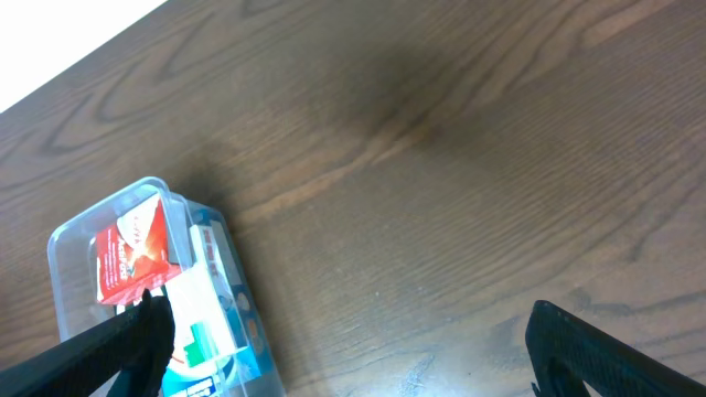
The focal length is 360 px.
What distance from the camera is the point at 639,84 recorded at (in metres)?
0.311

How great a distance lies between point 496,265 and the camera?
0.313 meters

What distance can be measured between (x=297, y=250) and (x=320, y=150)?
0.351ft

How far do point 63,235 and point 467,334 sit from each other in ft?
1.222

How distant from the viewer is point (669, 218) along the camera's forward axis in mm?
286

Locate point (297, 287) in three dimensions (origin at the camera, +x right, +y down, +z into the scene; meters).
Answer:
(-0.052, 0.090, 0.356)

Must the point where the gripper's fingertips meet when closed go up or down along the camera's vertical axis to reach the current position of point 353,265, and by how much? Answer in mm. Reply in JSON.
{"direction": "down", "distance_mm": 31}

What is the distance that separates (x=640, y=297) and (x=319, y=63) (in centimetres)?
36.9

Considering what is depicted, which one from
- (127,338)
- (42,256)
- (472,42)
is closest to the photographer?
(127,338)

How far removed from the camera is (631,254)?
28.9cm

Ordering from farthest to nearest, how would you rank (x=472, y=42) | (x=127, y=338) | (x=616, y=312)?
(x=472, y=42) → (x=616, y=312) → (x=127, y=338)

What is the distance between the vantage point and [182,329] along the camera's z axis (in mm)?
312

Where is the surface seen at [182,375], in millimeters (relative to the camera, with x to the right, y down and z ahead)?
(-148, 158, 314)

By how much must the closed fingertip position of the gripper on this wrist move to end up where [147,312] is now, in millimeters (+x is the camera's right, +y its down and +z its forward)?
(-50, -6, -7)

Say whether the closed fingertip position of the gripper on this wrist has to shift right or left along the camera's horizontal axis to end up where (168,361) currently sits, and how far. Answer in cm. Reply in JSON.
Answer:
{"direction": "left", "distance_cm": 4.8}

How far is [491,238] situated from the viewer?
0.319 meters

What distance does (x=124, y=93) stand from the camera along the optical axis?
466 mm

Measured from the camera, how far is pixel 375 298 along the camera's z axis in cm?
33.4

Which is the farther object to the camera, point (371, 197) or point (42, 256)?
point (42, 256)

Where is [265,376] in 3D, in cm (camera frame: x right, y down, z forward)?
(-7.7, 16.5, 32.6)

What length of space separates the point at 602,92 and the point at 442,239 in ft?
0.638

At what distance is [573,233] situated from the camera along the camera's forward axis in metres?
0.303

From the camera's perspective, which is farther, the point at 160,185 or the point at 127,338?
the point at 160,185

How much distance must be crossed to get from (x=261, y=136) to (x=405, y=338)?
25.7 centimetres

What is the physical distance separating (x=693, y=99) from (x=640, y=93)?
3.7cm

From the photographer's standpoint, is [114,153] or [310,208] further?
[114,153]

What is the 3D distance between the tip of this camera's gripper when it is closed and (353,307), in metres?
0.253
